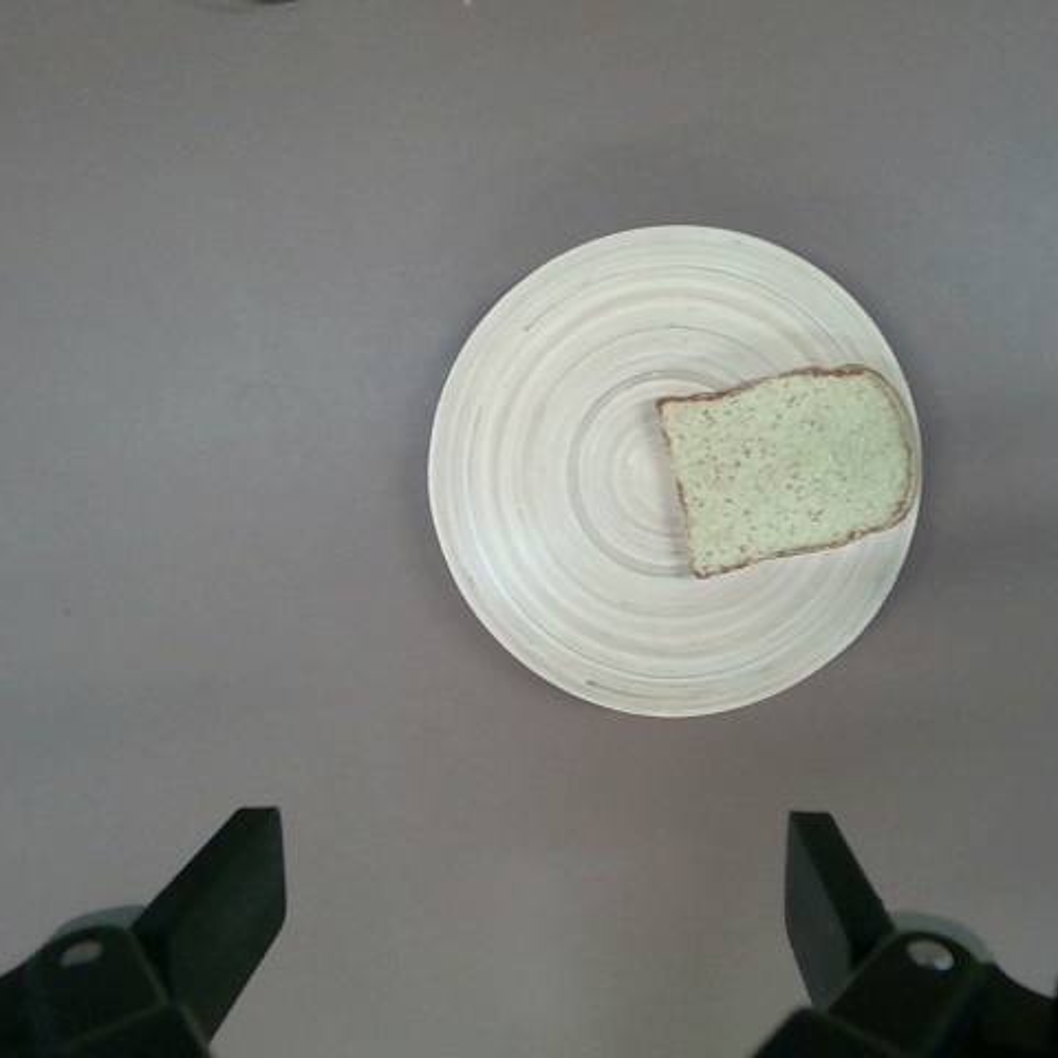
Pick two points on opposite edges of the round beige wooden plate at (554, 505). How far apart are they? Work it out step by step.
True size ≈ 30.8 cm
Edges: (673, 228), (673, 715)
Apparent size = 715 - 228 = 487 px
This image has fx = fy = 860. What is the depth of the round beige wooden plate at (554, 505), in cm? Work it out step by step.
Depth = focal length × true size / apparent size = 860 × 30.8 / 487 = 54.4 cm
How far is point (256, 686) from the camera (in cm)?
60.9
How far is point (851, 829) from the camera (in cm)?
60.5
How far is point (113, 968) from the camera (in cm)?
10.2
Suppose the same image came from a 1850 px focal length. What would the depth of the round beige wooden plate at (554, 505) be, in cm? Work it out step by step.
Depth = focal length × true size / apparent size = 1850 × 30.8 / 487 = 117.0 cm
